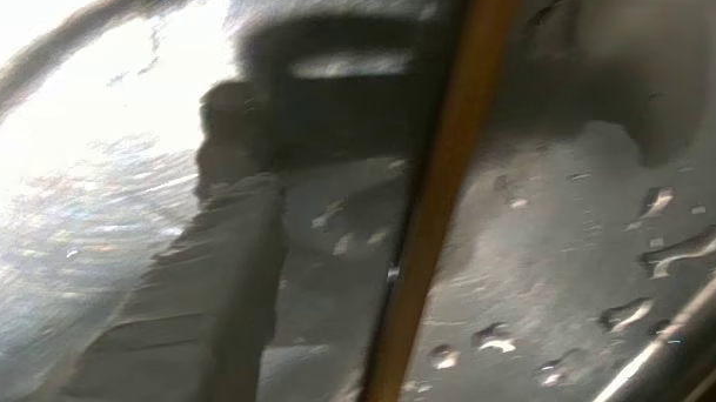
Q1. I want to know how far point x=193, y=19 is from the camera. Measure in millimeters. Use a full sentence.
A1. From the viewpoint of this photo, point x=193, y=19 is 130 mm away.

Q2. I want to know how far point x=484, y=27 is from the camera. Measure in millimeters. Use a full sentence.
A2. From the viewpoint of this photo, point x=484, y=27 is 134 mm away.

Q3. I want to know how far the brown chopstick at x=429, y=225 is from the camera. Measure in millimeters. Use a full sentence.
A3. From the viewpoint of this photo, the brown chopstick at x=429, y=225 is 149 mm away.

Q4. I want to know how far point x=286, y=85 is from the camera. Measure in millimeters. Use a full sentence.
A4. From the viewpoint of this photo, point x=286, y=85 is 135 mm away.

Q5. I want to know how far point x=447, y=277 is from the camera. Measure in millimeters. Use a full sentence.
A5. From the viewpoint of this photo, point x=447, y=277 is 153 mm away.

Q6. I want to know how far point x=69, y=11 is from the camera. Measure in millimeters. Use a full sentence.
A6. From the viewpoint of this photo, point x=69, y=11 is 127 mm away.

